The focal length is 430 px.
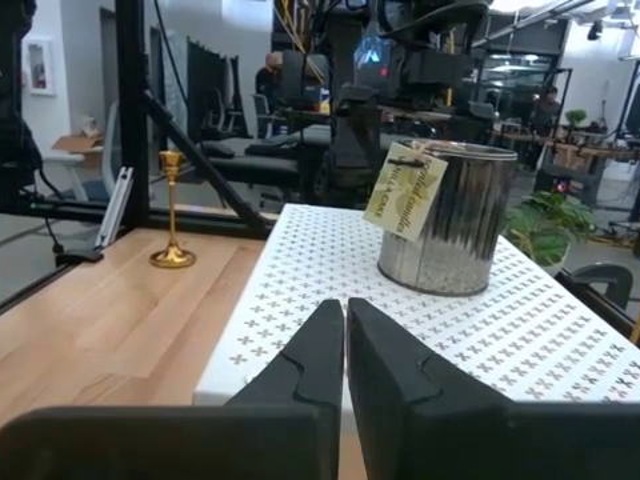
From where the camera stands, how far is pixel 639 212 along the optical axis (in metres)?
3.65

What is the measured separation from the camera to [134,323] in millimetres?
470

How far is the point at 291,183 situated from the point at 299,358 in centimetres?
108.9

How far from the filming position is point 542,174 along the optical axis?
14.772ft

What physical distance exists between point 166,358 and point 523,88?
16.378ft

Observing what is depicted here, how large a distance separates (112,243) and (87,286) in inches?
6.43

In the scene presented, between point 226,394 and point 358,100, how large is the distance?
1.252 feet

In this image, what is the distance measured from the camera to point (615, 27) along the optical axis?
13.867ft

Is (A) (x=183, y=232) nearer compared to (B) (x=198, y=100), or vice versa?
(A) (x=183, y=232)

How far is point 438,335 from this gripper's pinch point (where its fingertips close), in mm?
131

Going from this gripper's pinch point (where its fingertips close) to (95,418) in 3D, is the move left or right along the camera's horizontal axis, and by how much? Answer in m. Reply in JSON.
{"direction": "left", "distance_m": 0.025}

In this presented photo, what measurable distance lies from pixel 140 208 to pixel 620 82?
16.344 feet

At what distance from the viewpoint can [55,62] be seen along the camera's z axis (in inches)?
174.32

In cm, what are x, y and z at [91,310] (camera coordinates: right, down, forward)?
(-26.5, 8.1, 48.8)

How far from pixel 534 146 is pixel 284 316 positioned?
4.96 meters

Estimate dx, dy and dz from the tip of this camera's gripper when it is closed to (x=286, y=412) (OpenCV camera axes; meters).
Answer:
(-0.010, -0.005, -0.075)

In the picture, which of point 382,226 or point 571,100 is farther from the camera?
point 571,100

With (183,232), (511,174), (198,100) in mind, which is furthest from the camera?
(198,100)

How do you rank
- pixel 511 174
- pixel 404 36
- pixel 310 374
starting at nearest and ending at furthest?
pixel 310 374, pixel 511 174, pixel 404 36

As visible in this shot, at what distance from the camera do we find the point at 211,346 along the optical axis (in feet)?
1.46

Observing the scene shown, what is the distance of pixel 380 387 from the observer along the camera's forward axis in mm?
74

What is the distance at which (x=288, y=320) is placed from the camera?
229mm

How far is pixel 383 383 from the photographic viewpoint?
0.236 feet

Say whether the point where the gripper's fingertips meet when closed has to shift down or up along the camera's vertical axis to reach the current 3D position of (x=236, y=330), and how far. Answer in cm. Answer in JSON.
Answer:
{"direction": "down", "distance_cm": 2.5}

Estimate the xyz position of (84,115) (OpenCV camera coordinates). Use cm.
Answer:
(-265.4, -140.5, 475.5)

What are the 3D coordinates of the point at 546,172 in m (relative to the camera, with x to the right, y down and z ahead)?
(2.279, -0.679, 4.410)

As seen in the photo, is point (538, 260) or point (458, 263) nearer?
point (458, 263)
